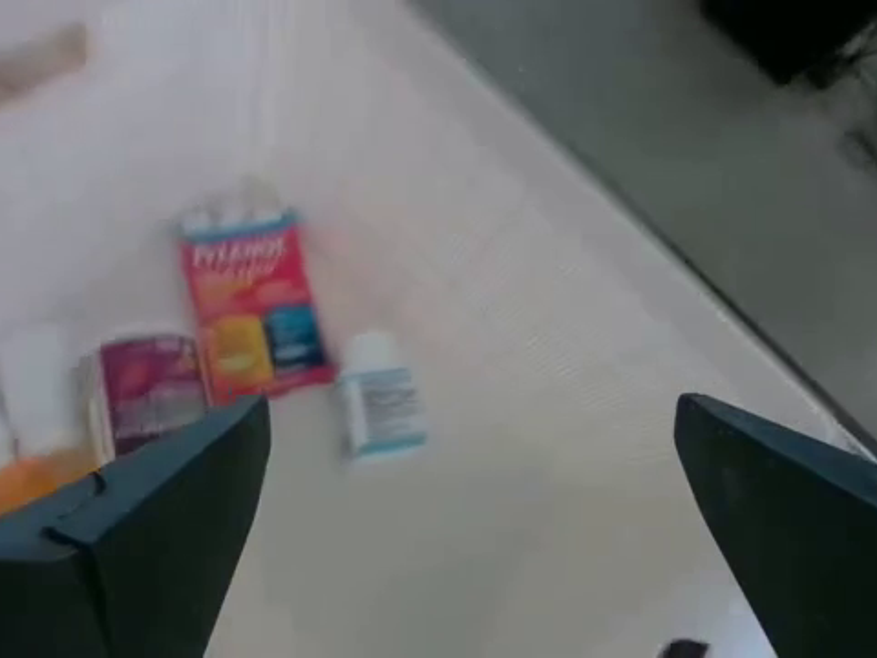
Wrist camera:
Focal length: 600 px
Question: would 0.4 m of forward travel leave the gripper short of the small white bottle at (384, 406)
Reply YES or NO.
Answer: NO

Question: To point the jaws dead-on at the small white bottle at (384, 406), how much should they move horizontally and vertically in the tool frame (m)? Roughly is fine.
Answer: left 0.05; down 0.13

